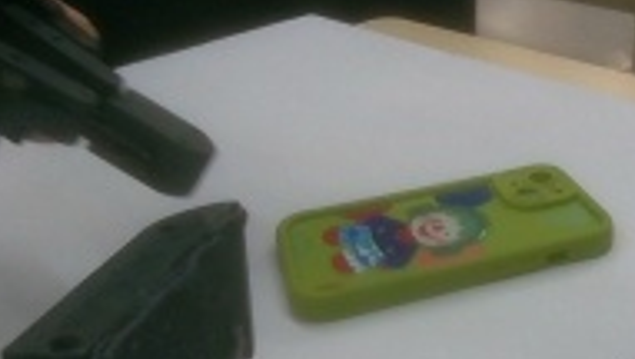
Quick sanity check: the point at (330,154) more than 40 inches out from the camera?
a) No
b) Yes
a) No
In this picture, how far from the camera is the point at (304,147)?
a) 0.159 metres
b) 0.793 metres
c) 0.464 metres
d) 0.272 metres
c) 0.464 metres
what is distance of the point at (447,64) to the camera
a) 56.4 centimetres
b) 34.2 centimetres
a) 56.4 centimetres
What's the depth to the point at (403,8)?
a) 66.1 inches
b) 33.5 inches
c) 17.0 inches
a) 66.1 inches
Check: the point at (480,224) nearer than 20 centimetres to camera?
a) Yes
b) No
b) No
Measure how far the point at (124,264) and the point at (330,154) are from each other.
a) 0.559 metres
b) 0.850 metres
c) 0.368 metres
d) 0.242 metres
c) 0.368 metres
